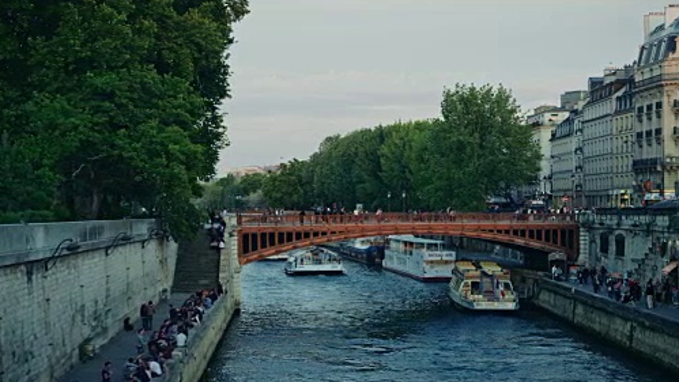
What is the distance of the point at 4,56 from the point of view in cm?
4507

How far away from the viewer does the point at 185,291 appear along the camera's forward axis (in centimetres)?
5929

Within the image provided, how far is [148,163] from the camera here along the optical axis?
45.0 metres

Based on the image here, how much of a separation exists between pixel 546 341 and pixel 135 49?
23.4 meters

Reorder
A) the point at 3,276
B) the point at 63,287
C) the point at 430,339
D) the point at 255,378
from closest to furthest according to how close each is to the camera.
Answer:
1. the point at 3,276
2. the point at 63,287
3. the point at 255,378
4. the point at 430,339

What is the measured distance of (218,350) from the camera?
48.3 meters

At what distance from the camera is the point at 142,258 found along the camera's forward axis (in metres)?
48.8

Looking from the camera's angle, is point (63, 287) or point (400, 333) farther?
point (400, 333)

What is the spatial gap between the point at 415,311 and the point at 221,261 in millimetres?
12237

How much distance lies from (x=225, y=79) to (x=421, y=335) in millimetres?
19991

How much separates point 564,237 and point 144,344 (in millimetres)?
46914

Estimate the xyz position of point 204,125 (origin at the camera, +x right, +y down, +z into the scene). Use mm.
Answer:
(-7838, -3799, 62758)

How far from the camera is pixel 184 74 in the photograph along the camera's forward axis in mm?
53595

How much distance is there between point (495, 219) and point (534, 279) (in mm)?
6165

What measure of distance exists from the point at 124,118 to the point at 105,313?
9766 mm

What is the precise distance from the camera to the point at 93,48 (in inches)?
1791

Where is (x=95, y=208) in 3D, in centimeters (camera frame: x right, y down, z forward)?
(-1094, 80, 4843)

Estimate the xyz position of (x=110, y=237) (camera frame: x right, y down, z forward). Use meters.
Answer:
(-8.50, 1.72, 40.09)

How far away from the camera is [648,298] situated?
4895 centimetres

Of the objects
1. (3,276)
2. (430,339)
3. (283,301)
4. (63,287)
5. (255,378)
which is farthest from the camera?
(283,301)

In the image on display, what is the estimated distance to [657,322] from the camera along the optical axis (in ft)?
141

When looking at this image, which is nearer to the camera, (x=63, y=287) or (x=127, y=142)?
(x=63, y=287)
